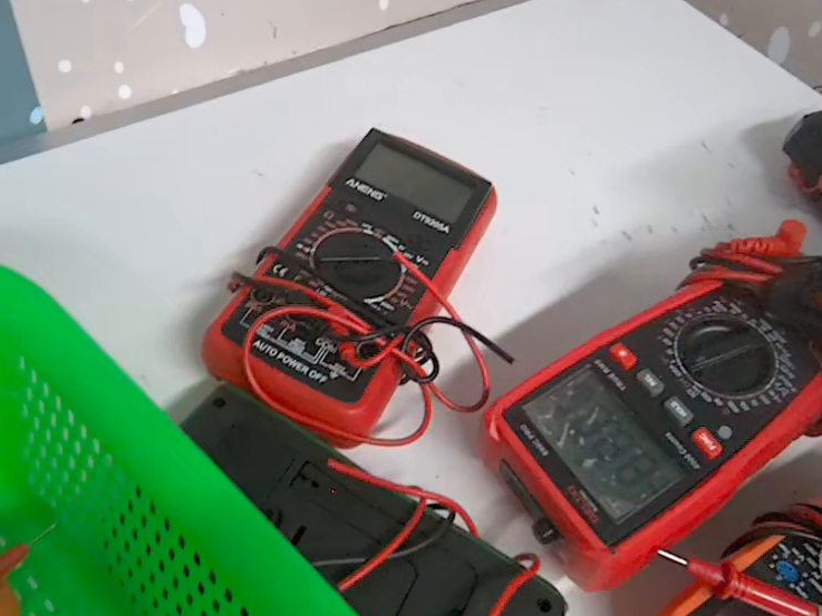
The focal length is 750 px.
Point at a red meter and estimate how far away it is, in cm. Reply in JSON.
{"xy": [371, 254], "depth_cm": 37.7}
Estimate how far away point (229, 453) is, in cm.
31.0
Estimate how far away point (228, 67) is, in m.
0.551
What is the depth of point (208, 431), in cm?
31.7
